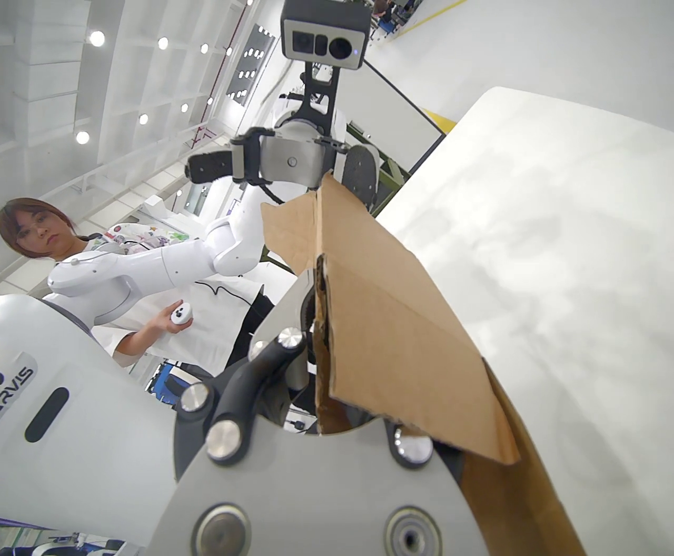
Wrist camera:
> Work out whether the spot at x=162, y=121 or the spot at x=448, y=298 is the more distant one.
the spot at x=162, y=121
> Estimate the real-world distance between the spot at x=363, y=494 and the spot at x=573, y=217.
roughly 32.7 cm
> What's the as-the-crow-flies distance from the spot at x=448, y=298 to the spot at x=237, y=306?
roughly 74.6 cm
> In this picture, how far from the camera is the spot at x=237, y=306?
roughly 88.7 cm
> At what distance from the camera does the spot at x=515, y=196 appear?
roughly 31.5 cm
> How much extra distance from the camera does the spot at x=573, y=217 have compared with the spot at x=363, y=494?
roughly 19.6 cm
